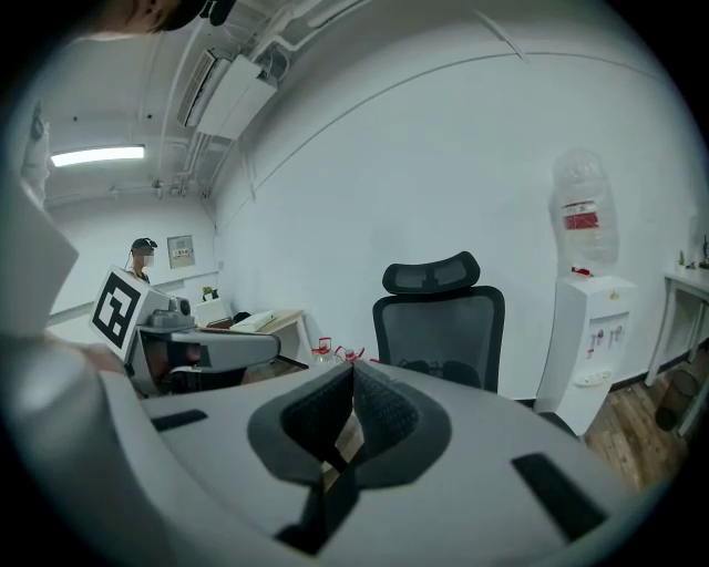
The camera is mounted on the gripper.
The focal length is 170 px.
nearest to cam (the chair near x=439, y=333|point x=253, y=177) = the chair near x=439, y=333
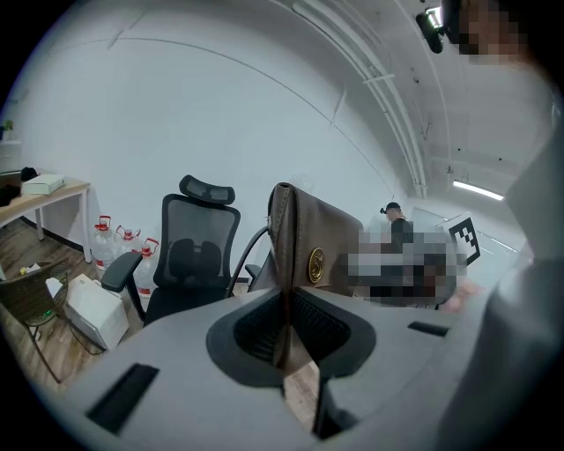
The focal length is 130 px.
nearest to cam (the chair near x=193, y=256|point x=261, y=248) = the chair near x=193, y=256
